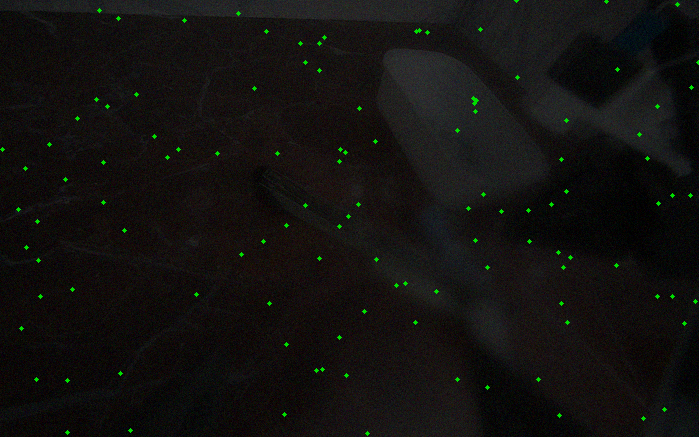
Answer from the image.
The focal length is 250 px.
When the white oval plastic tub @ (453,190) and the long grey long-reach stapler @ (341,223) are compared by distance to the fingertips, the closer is the long grey long-reach stapler.
